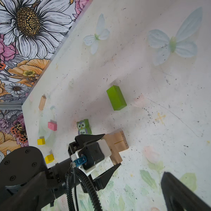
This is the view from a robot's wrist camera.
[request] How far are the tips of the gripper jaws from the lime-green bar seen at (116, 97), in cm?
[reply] 24.5 centimetres
